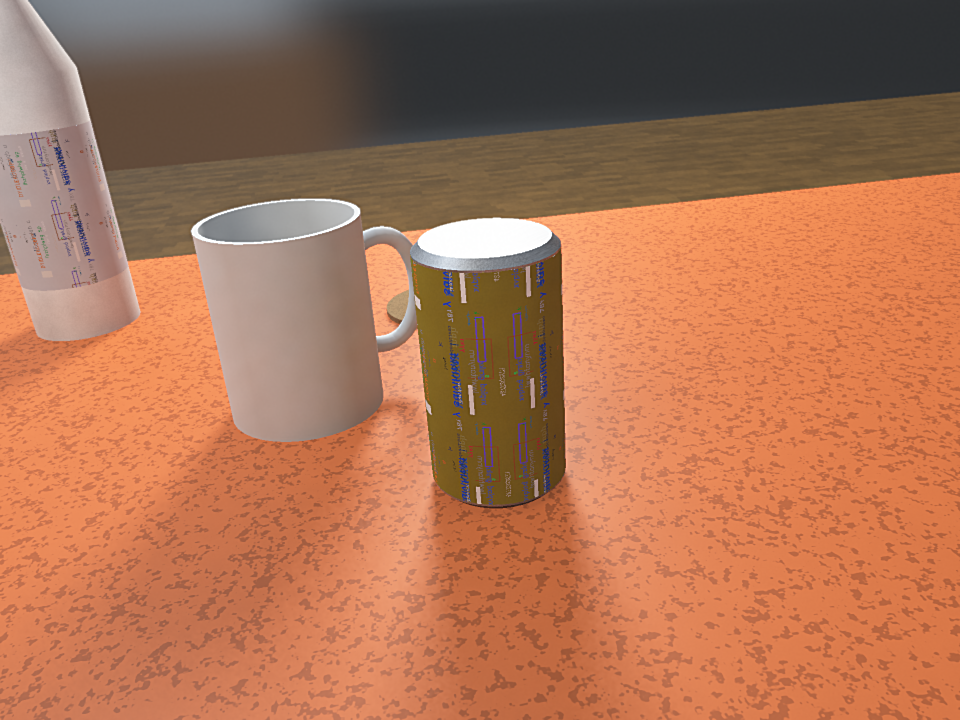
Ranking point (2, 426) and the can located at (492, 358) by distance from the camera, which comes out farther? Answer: I'd go with point (2, 426).
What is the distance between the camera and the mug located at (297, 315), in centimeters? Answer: I'd estimate 41.0 centimeters.
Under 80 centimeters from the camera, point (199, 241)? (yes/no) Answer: yes
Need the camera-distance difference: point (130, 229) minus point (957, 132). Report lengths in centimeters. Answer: I'd say -76.7 centimeters.
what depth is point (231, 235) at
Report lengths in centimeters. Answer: It's roughly 46.0 centimeters from the lens.
